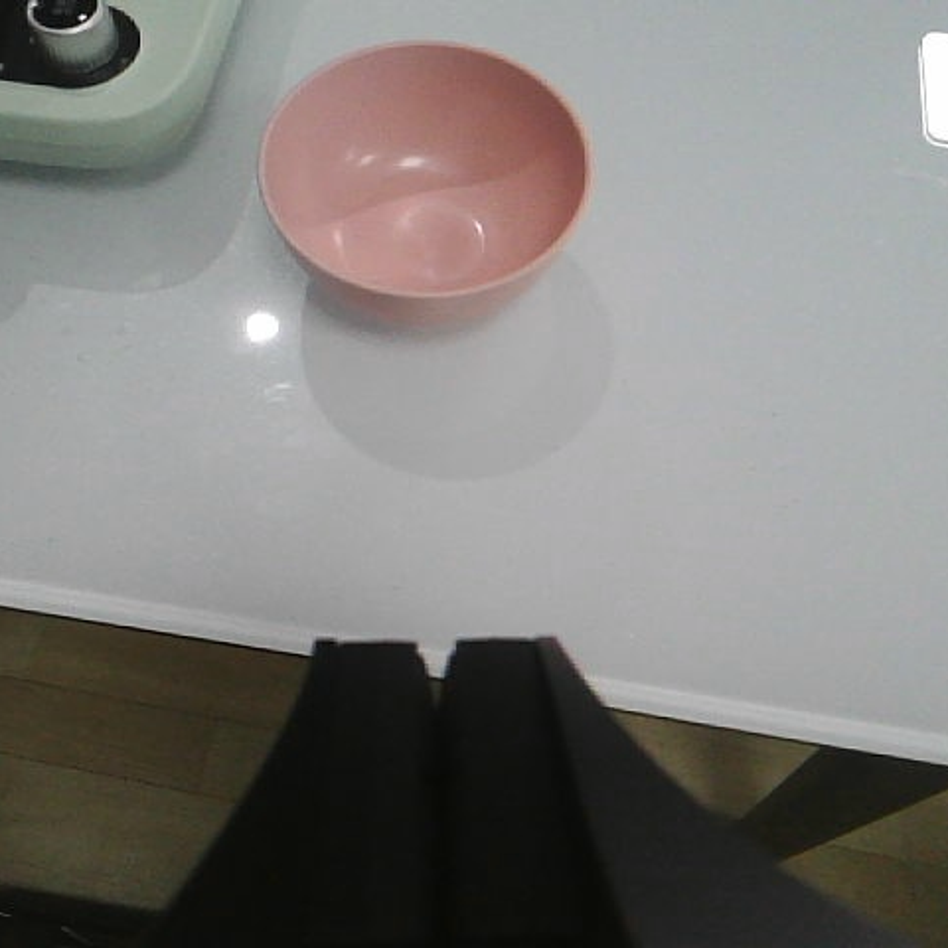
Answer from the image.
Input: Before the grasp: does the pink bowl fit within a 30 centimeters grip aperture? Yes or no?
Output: Yes.
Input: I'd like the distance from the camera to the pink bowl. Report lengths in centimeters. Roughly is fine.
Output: Roughly 45 centimeters from the viewpoint.
